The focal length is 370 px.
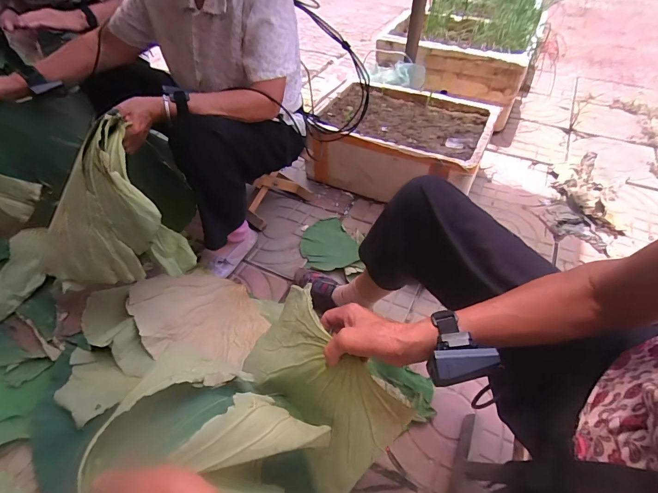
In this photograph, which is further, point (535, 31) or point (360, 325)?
point (535, 31)

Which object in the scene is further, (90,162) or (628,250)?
(628,250)

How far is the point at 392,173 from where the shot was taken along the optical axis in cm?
110.1

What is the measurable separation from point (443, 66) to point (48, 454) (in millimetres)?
1514

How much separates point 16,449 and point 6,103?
0.706m

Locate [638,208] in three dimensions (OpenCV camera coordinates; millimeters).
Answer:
(959, -118, 1137)

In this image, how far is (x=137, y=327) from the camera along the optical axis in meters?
0.761

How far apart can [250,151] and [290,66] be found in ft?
0.657

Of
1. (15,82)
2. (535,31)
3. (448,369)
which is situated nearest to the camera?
(448,369)

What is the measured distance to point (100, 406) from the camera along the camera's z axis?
0.687 meters

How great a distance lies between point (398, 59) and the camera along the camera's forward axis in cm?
129.9

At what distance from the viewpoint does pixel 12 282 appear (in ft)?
2.679

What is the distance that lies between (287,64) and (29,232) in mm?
768

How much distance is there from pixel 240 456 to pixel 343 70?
1656mm

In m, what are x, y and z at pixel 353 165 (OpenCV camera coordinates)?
(0.075, -0.244, 1.110)

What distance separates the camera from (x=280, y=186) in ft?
3.773

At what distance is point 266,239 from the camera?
1076mm

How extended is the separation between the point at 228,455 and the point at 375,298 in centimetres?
50.7

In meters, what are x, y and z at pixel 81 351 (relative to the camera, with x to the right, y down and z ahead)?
(-0.518, 0.220, 0.767)

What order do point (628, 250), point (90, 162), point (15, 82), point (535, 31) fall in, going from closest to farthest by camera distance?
point (90, 162), point (15, 82), point (628, 250), point (535, 31)

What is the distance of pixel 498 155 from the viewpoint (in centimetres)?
133.4

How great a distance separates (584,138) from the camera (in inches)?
54.77

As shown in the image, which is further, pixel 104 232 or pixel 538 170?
pixel 538 170
